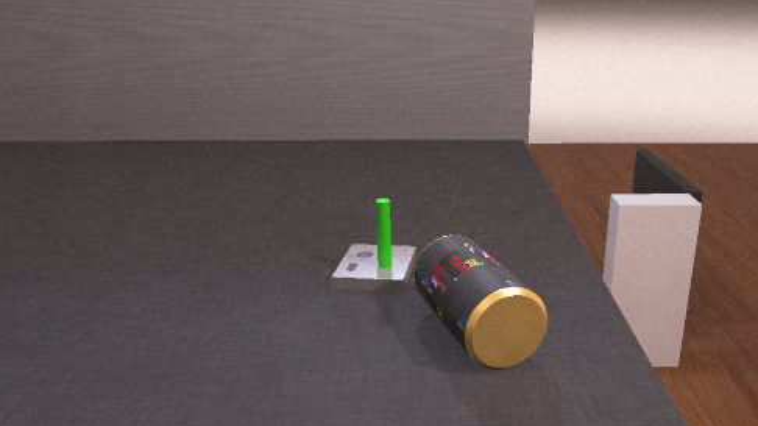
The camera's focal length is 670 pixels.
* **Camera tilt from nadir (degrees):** 71
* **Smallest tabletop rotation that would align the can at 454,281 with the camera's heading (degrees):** 15
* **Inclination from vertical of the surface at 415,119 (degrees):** 0
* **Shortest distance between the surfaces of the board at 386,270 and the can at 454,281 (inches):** 1.4
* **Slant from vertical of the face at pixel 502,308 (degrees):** 1
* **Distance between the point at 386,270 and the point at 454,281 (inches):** 5.7
